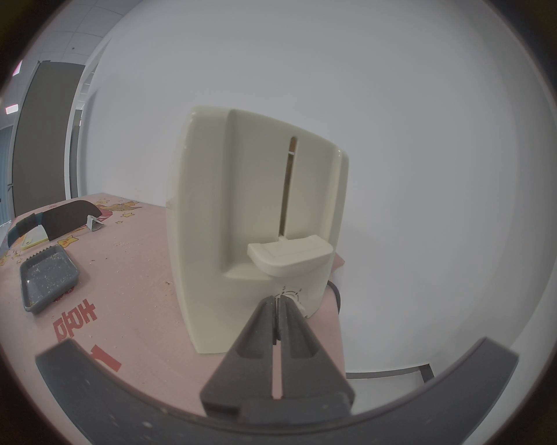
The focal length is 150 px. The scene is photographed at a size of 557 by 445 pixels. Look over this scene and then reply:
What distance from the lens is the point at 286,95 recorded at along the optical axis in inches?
11.52

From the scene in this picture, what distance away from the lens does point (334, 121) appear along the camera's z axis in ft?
0.941

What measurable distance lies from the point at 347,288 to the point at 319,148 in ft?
1.337

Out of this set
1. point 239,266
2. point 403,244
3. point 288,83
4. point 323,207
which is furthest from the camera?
point 403,244

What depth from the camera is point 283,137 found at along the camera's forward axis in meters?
0.075

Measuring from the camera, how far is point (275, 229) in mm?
87

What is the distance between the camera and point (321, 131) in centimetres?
29.8

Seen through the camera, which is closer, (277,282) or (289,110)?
(277,282)

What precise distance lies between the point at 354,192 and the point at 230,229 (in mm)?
317

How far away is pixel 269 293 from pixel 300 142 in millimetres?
95

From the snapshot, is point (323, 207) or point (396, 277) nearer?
point (323, 207)

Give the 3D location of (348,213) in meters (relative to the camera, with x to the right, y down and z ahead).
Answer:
(0.164, -0.019, 0.334)

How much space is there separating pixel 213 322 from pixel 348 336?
546 millimetres

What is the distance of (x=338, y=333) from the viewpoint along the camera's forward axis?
0.123 meters

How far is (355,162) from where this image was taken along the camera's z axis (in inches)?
11.72

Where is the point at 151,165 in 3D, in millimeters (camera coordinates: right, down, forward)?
(-451, -198, 417)

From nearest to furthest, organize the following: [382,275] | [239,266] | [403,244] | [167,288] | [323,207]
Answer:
[239,266], [323,207], [167,288], [403,244], [382,275]

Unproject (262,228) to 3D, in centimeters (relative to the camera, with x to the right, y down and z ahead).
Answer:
(-0.9, 0.4, 8.2)

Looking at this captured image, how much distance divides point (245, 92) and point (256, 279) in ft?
1.421

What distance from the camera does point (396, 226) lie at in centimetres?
30.6

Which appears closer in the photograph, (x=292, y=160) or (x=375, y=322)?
(x=292, y=160)

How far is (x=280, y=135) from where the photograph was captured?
2.90 inches

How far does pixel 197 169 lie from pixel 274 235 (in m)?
0.053
